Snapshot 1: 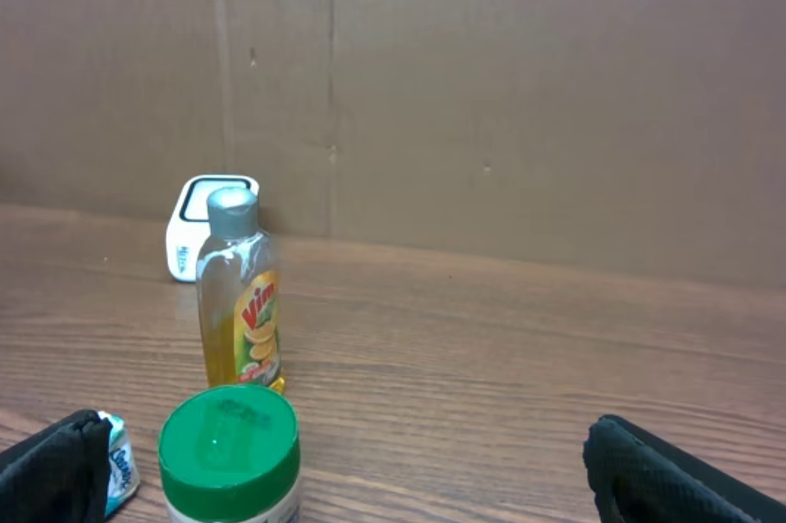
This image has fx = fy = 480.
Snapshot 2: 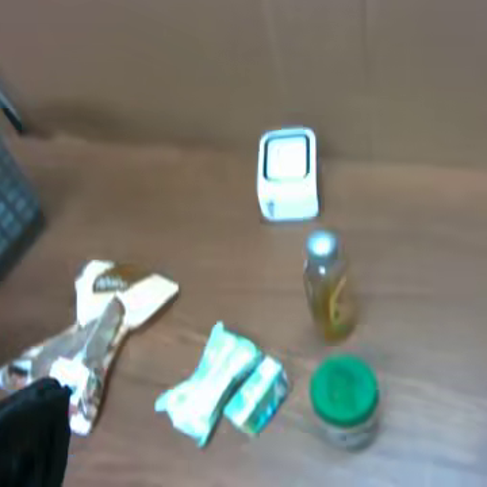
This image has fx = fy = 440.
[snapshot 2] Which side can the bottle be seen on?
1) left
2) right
2) right

